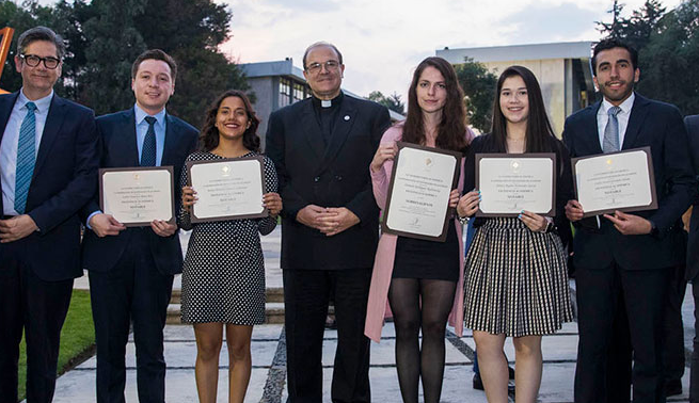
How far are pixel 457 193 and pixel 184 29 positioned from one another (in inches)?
1719

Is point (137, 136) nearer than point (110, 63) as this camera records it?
Yes

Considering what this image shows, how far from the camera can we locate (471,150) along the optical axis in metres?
3.82

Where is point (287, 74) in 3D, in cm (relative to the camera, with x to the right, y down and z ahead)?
(-382, -787, 4693)

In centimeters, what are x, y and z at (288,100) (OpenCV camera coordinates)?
(-400, -663, 4999)

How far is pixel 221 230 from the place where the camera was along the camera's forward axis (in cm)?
387

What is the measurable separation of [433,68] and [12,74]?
4414 centimetres

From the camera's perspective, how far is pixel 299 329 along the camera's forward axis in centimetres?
410

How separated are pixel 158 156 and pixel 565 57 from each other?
45558 millimetres

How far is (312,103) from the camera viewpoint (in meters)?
4.21

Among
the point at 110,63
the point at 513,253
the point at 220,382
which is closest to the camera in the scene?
the point at 513,253

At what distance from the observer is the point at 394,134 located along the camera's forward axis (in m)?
3.93

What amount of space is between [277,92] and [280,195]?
45285mm

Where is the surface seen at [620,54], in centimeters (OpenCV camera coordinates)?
(135, -73, 375)

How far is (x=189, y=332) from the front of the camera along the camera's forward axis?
7.48 metres

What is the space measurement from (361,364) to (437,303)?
2.09 feet

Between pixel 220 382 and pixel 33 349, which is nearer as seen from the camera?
pixel 33 349

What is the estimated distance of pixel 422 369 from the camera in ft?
12.5

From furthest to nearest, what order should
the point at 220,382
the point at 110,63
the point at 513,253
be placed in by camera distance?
1. the point at 110,63
2. the point at 220,382
3. the point at 513,253

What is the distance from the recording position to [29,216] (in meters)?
3.54

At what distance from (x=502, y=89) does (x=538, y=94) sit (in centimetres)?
18

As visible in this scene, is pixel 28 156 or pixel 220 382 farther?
pixel 220 382

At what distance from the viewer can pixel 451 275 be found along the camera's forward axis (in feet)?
12.4
